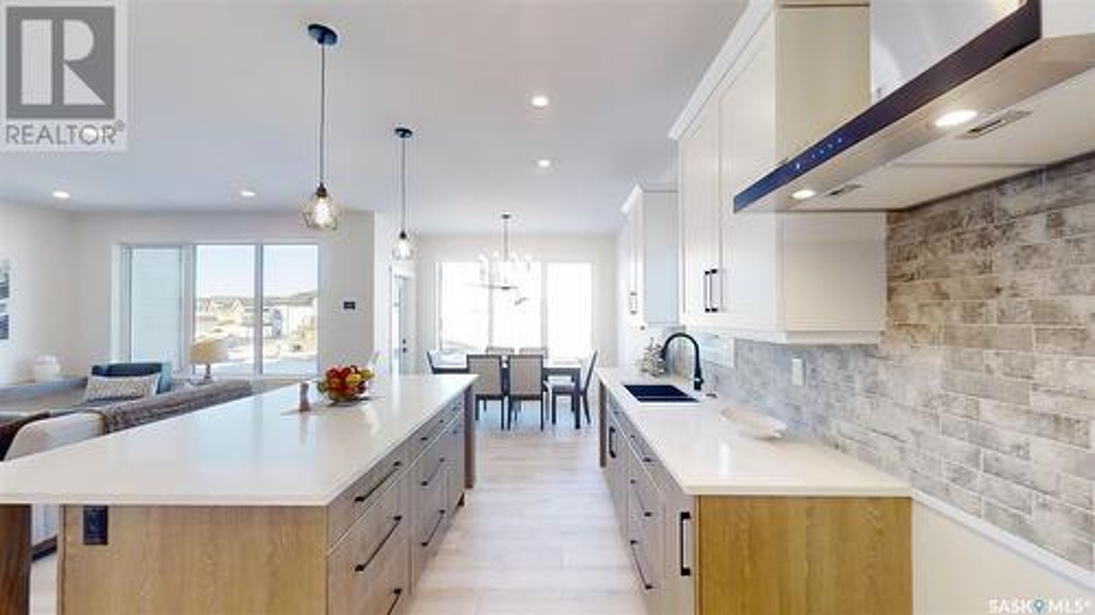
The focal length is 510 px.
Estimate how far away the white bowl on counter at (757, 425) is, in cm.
207.7
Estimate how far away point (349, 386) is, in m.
2.881
